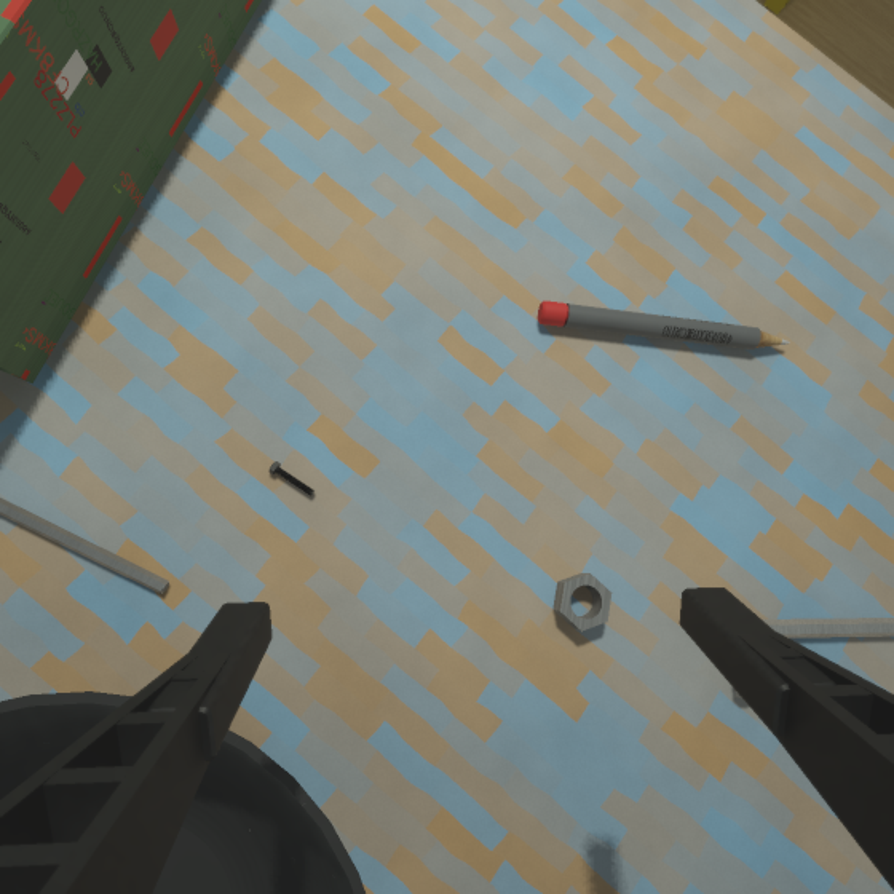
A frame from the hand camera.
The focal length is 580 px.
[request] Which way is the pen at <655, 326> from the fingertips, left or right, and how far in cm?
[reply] right: 9.0
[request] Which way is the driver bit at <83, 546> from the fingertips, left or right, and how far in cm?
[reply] left: 13.6
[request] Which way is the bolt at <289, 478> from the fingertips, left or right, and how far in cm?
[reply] left: 6.3
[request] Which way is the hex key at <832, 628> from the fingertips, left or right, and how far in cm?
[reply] right: 15.7
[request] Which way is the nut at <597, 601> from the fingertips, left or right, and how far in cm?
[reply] right: 5.8
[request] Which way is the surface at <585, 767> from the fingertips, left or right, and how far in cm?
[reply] right: 5.0
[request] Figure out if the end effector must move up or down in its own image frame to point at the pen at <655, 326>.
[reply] up
